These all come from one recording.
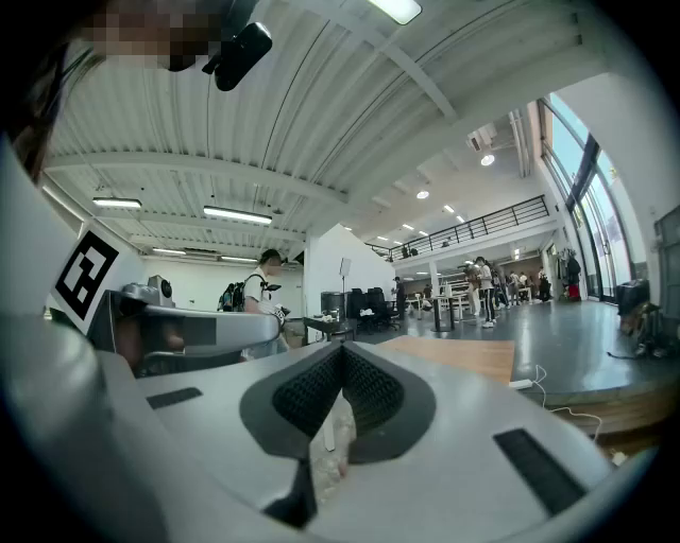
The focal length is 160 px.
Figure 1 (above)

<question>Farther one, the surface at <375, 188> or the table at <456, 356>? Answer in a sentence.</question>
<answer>Looking at the surface at <375, 188> and the table at <456, 356>, the one further back is the surface at <375, 188>.</answer>
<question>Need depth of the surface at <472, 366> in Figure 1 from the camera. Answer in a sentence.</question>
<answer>Looking through the camera, the surface at <472, 366> in Figure 1 is about 2.1 ft away.</answer>
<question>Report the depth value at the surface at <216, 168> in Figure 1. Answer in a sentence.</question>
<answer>The photo places the surface at <216, 168> in Figure 1 at a depth of 5.0 ft.</answer>
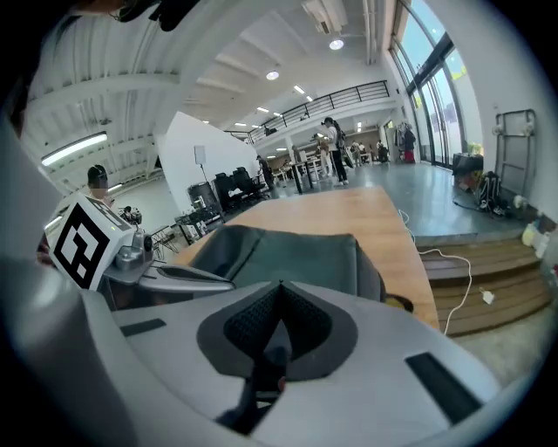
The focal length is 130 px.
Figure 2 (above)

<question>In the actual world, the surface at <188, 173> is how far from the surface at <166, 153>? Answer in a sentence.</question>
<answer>Taking depth into account, the surface at <188, 173> and the surface at <166, 153> are 2.5 ft apart.</answer>
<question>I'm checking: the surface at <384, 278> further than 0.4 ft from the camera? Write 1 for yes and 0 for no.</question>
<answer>1</answer>
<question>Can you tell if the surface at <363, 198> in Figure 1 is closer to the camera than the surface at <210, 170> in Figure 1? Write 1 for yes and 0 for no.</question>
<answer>0</answer>
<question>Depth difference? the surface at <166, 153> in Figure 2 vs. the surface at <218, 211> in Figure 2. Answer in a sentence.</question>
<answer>The surface at <166, 153> in Figure 2 sits deeper in the scene than the surface at <218, 211> in Figure 2, by 1.3 ft.</answer>
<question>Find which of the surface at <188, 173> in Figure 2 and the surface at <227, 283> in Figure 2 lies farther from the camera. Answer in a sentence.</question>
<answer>Of the pair the surface at <188, 173> in Figure 2 and the surface at <227, 283> in Figure 2, the one farther out is the surface at <188, 173> in Figure 2.</answer>
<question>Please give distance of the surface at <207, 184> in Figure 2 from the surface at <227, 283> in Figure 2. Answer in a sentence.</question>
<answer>The distance separating the surface at <207, 184> in Figure 2 and the surface at <227, 283> in Figure 2 is roughly 11.5 ft.</answer>
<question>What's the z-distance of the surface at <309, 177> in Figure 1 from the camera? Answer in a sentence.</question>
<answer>The estimated depth of the surface at <309, 177> in Figure 1 from the camera is 7.2 ft.</answer>
